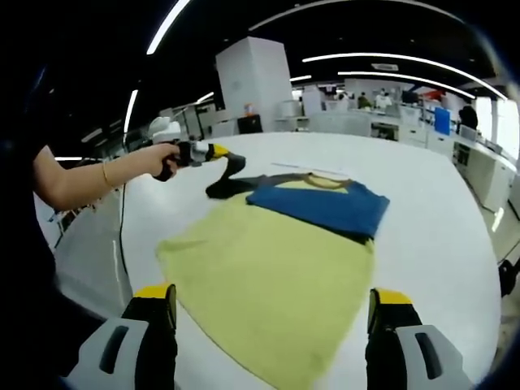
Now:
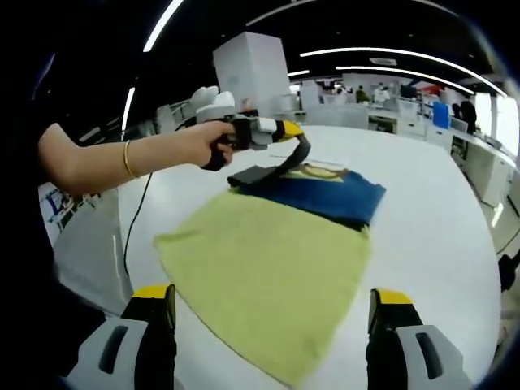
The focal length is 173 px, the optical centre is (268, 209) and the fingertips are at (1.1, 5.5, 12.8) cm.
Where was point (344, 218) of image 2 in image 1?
[348, 231]
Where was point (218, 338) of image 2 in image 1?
[221, 348]
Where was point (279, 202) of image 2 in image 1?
[283, 213]
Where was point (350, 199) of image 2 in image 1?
[354, 211]
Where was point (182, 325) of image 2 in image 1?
[183, 333]
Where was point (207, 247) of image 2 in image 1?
[209, 257]
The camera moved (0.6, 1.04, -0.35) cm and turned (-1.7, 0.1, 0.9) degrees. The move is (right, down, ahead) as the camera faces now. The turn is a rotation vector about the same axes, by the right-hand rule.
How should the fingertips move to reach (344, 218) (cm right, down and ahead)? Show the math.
Same point in image 1: (348, 231)
Lens distortion: small
With the camera's turn undone = (348, 231) rotated by (1.7, -0.1, -0.9) degrees = (348, 225)
Shift in y = 225 − 218 = 7 px, too small to triangulate
Depth by eye ≈ 26.6 cm
Right of the camera ≈ 12.6 cm
Down from the camera ≈ 1.6 cm
From the fingertips = (right, down, depth) − fingertips = (12.6, 1.6, 26.6) − (1.1, 5.5, 12.8) = (11.5, -3.9, 13.8) cm
Between the fingers? no
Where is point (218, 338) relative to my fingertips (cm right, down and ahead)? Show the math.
Same point in image 1: (221, 348)
Lens distortion: too large to triangulate
Depth by eye ≈ 15.0 cm
Right of the camera ≈ -5.7 cm
Down from the camera ≈ 14.7 cm
From the fingertips = (right, down, depth) − fingertips = (-5.7, 14.7, 15.0) − (1.1, 5.5, 12.8) = (-6.8, 9.2, 2.2) cm
Between the fingers? no
